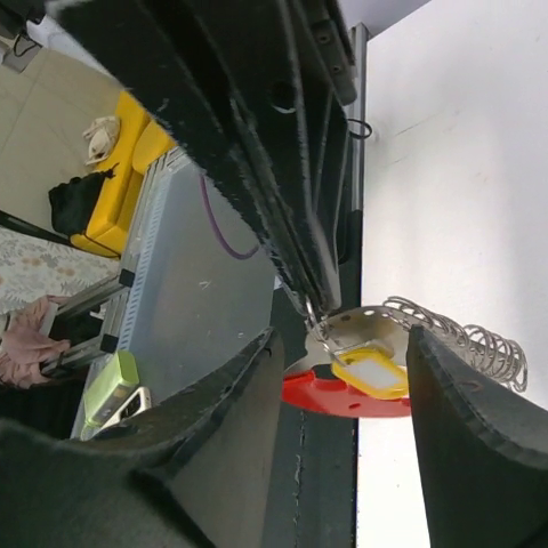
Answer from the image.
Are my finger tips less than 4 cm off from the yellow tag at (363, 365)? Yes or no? No
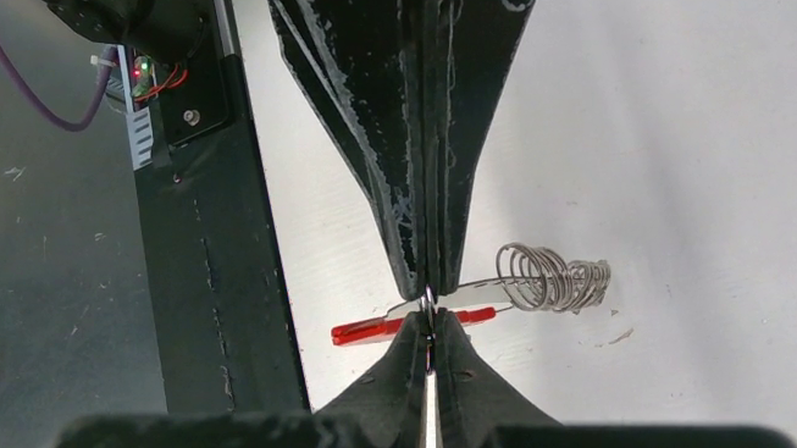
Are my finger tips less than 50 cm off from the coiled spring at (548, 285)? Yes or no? Yes
